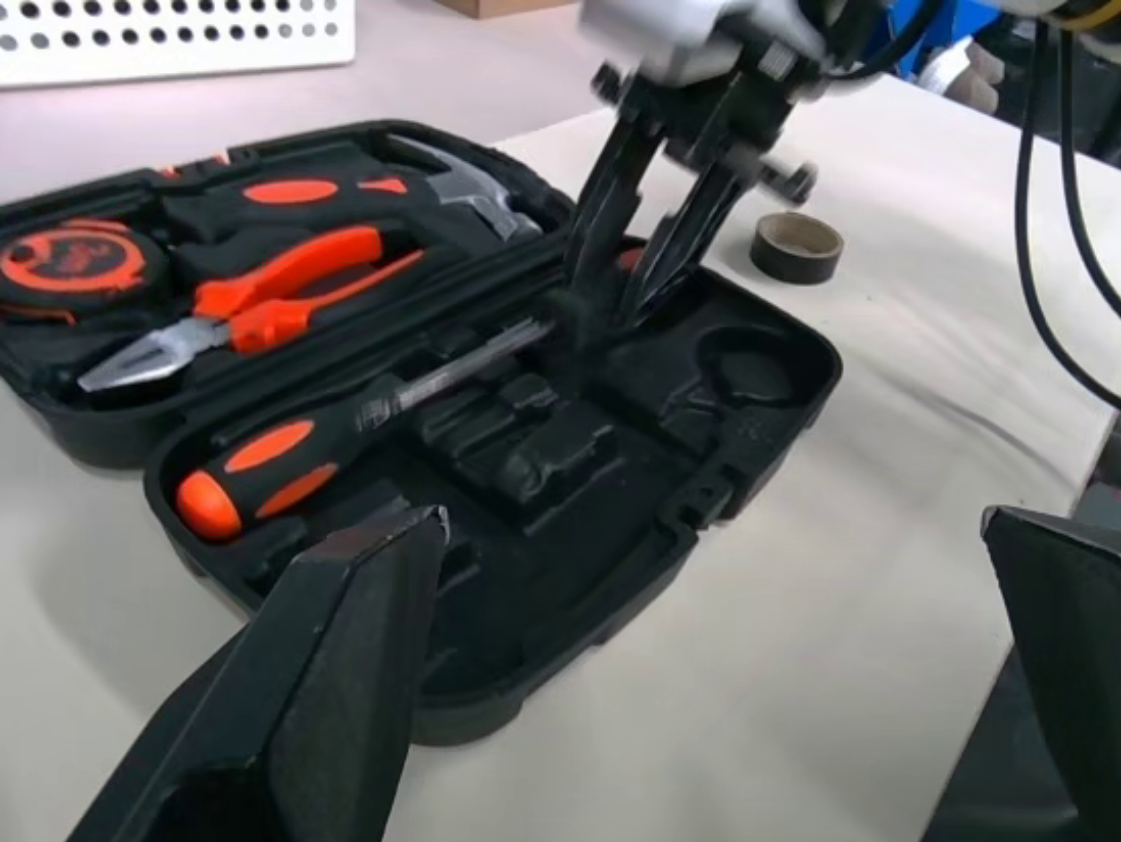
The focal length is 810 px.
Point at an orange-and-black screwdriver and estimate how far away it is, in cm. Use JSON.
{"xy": [260, 479], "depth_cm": 23.7}
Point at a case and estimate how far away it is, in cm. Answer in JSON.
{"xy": [578, 469], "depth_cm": 27.4}
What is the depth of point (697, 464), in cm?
29.2
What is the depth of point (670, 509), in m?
0.255
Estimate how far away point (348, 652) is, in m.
0.072
